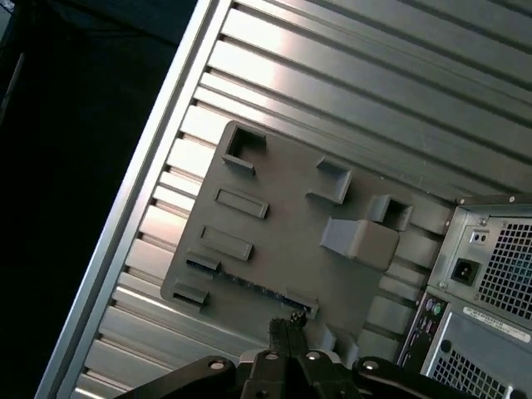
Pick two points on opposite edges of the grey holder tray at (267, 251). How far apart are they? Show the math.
Real span: about 21.5 cm
Edges: (194, 207), (378, 280)
Span in the image = sqrt((378 - 194)^2 + (280 - 207)^2) = 198 px
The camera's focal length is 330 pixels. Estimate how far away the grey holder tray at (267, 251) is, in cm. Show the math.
Depth = focal length * real span / span in the image = 330 * 21.5 / 198 = 35.8 cm
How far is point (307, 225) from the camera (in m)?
0.36
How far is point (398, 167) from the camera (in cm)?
36.5
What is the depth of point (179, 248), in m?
0.35
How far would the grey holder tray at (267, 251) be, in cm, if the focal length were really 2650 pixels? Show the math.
Depth = focal length * real span / span in the image = 2650 * 21.5 / 198 = 287.8 cm
